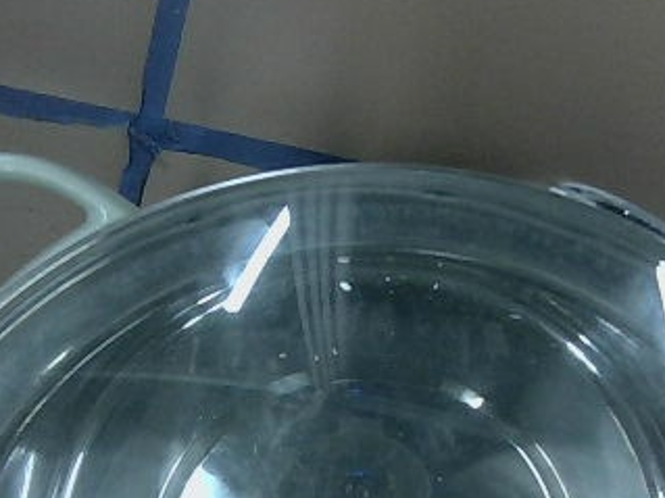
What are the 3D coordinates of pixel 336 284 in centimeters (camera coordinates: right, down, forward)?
(0.1, 0.8, 21.3)

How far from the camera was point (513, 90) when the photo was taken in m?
0.334

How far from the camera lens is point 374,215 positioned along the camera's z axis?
204mm

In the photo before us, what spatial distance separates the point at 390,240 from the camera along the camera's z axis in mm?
207

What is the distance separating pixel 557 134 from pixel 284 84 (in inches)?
3.71

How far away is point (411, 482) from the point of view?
24.1 centimetres

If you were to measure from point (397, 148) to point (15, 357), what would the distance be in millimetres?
170

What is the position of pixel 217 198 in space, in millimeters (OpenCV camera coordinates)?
(-23, -10, 198)

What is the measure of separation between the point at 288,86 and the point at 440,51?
2.07 inches

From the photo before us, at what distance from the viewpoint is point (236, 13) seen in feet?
1.096

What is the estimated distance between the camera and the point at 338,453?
0.238 meters

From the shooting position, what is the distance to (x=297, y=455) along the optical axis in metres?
0.237

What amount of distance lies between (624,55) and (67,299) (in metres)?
0.217

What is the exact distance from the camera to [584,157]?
334 mm

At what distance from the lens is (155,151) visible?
0.335 metres

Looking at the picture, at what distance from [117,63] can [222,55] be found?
0.116 ft

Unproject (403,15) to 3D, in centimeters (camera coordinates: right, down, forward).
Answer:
(2.4, -7.8, 33.4)

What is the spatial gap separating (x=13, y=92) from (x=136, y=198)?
0.054m
